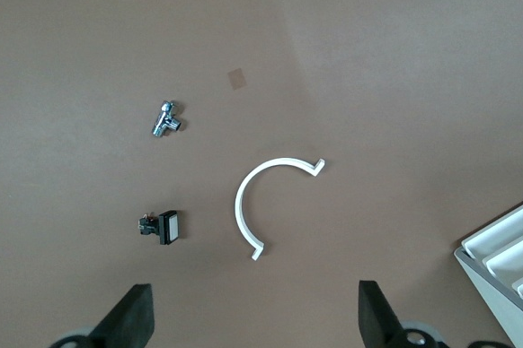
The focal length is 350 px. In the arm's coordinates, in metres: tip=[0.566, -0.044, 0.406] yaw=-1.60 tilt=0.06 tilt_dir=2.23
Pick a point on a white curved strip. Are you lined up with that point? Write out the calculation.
White curved strip: pixel (286, 160)
Where the gripper would land: (284, 164)
Error right in the image ~ 0.002 m
Error up in the image ~ 0.007 m
Image right, in the arm's axes = (cos(yaw), sin(yaw)) = (cos(-1.60), sin(-1.60)) = (-0.029, -1.000)
Image up, in the arm's axes = (-sin(yaw), cos(yaw)) = (1.000, -0.029)
Move = error right * image right + error up * image up = 0.002 * (-0.029, -1.000) + 0.007 * (1.000, -0.029) = (0.007, -0.002) m
Goal = tip + move = (0.566, -0.044) + (0.007, -0.002) = (0.573, -0.046) m
Distance to move = sqrt(0.007**2 + (-0.002)**2) = 0.007 m
Lined up (within 0.02 m)? 0.007 < 0.02, so yes
